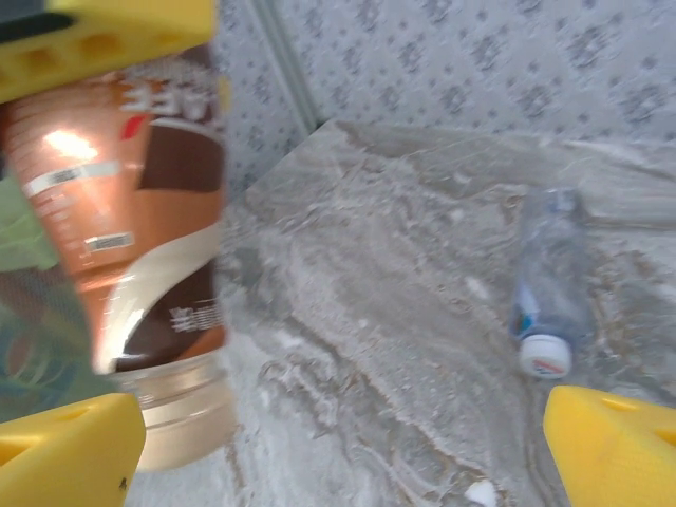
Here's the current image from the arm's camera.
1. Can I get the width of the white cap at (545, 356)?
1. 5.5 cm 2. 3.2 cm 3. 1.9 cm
2. 3.2 cm
